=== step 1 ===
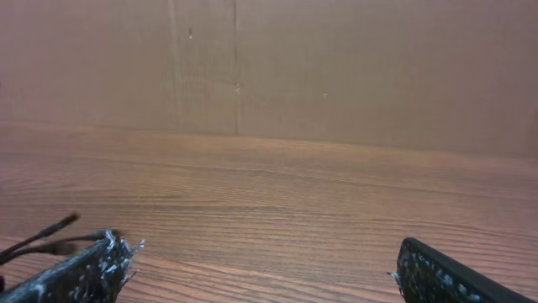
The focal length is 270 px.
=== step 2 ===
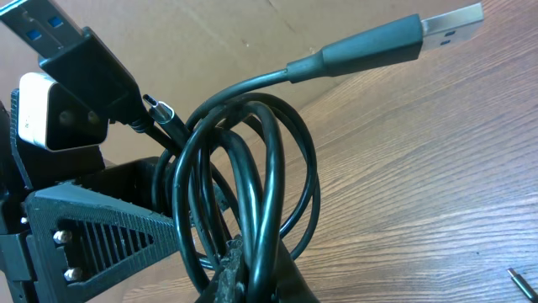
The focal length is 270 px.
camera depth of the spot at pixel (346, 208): 0.488 metres.
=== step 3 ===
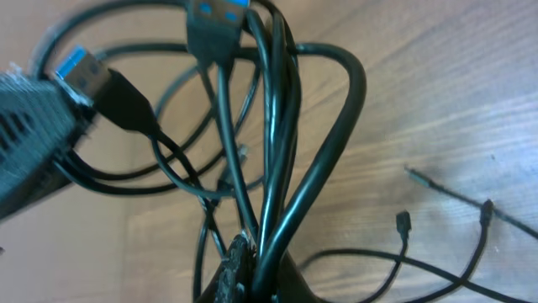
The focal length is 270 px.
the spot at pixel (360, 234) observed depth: 0.355 metres.
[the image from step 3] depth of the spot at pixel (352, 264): 0.355 metres.
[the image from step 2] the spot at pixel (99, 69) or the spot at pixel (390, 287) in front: The spot at pixel (99, 69).
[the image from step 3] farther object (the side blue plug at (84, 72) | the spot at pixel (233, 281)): The side blue plug at (84, 72).
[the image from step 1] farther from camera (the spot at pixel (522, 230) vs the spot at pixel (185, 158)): The spot at pixel (185, 158).
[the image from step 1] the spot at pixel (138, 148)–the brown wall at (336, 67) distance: 0.457 metres.
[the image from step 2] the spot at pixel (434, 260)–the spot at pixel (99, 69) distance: 0.418 metres.
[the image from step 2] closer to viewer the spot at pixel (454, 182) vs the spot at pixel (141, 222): The spot at pixel (141, 222).
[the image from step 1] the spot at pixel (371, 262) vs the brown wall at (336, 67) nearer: The spot at pixel (371, 262).
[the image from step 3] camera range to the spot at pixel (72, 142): 0.106 metres.
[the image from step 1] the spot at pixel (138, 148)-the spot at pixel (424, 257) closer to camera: The spot at pixel (424, 257).
